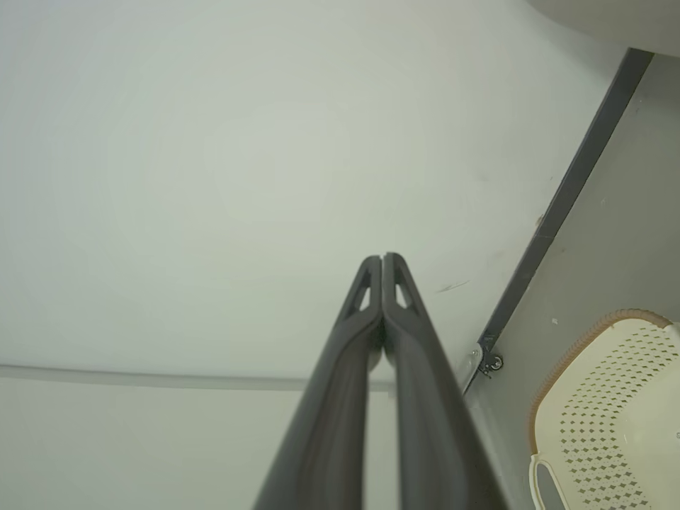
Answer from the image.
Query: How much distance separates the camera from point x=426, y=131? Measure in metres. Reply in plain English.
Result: The camera is separated from point x=426, y=131 by 0.520 metres.
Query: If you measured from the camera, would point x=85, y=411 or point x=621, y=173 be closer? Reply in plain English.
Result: In this photo, of point x=85, y=411 and point x=621, y=173, the one closer to the camera is point x=621, y=173.
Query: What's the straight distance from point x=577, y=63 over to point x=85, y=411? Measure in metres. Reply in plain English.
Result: The actual distance between point x=577, y=63 and point x=85, y=411 is close to 1.096 metres.
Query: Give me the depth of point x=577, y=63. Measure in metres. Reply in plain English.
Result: The distance between the lens and point x=577, y=63 is 0.465 metres.
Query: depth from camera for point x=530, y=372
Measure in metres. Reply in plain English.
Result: The depth at point x=530, y=372 is 0.695 metres.
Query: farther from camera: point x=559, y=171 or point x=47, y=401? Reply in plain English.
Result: Given point x=559, y=171 and point x=47, y=401, the farther one from the lens is point x=47, y=401.
